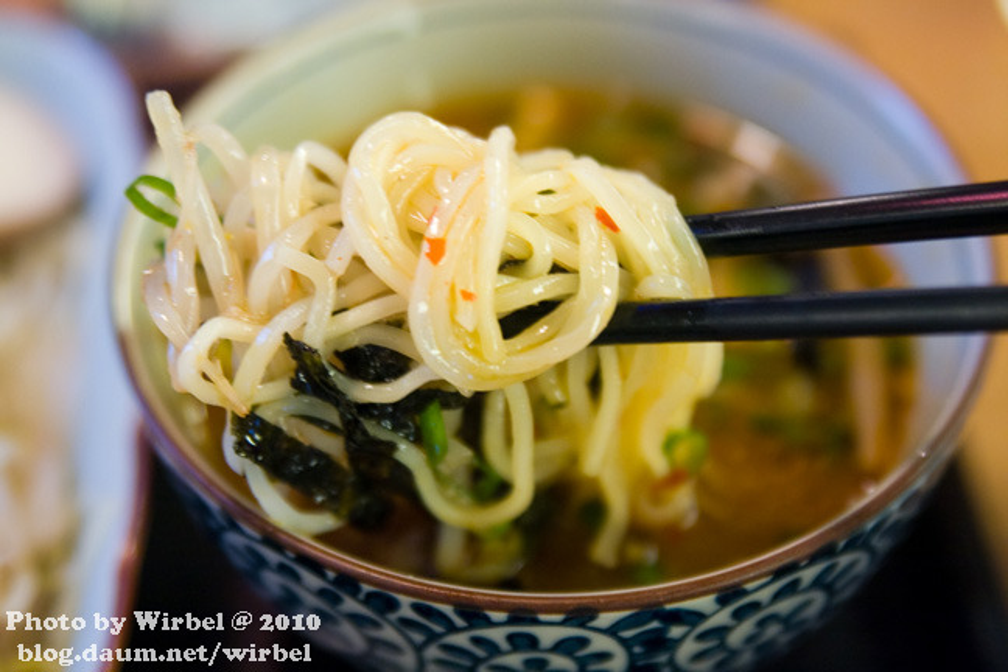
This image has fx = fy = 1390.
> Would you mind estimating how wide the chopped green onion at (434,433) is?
0.4 centimeters
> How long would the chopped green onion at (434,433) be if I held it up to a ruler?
1.0 centimeters
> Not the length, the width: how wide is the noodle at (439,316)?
8.6 centimeters
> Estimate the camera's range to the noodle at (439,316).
20.5 centimeters
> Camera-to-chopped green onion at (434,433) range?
22.0 centimeters
